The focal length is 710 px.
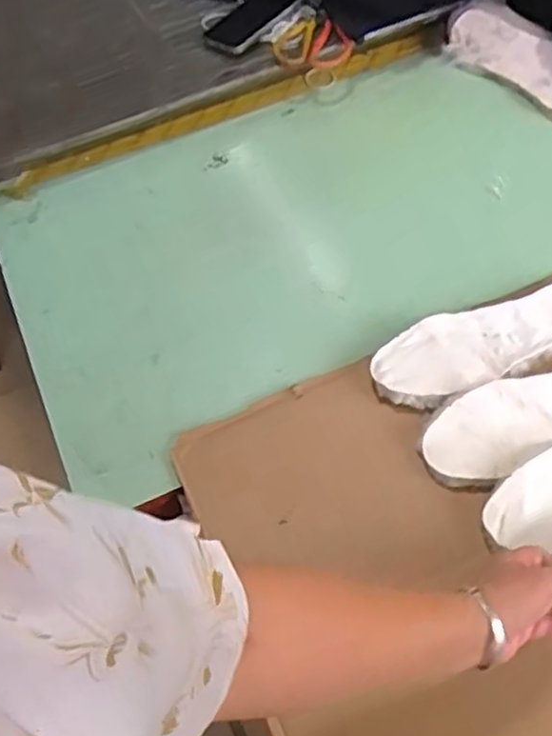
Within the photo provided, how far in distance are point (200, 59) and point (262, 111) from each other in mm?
114

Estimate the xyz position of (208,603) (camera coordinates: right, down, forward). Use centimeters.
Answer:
(-3.1, 11.0, 33.0)

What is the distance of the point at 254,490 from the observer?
69.2cm

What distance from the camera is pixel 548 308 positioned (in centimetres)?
73.7

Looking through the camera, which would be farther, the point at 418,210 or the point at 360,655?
the point at 418,210

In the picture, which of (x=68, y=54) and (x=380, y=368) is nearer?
(x=380, y=368)

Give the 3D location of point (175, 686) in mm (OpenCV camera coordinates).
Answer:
(-40, 128, 283)

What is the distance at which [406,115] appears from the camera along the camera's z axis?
95.3cm

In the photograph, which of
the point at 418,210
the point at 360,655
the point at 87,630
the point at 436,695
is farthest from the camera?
the point at 418,210

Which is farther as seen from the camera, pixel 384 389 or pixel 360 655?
pixel 384 389

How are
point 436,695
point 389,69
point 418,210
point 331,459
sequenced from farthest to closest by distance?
point 389,69, point 418,210, point 331,459, point 436,695

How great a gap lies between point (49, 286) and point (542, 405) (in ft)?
2.018

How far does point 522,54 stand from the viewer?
94.3cm

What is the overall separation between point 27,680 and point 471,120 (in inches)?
35.25

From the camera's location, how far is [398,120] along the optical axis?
0.945 m

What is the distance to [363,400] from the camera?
28.19 inches

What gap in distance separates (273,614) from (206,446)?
0.317m

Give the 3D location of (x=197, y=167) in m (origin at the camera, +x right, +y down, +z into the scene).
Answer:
(-0.106, -0.272, 0.972)

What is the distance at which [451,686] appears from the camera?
0.560 metres

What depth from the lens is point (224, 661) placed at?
13.33 inches

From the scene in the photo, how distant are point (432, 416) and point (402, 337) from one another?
0.311 feet

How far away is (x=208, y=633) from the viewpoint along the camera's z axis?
12.61 inches

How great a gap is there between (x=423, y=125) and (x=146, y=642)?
83.9cm
